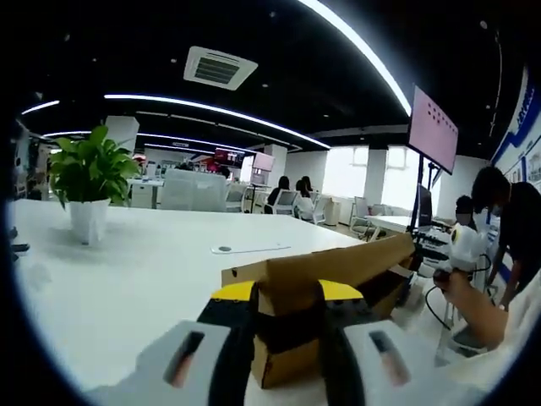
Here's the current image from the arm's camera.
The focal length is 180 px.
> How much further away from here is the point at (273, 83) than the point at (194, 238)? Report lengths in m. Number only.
2.03
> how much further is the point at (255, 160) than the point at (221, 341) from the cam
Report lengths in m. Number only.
3.66
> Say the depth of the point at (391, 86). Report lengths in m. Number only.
1.69
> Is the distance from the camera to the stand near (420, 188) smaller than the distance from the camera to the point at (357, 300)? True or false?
False
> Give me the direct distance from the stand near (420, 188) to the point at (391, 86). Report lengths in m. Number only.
1.96
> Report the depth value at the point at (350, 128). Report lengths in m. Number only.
4.30
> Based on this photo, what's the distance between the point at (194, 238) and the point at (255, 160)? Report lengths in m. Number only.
3.33
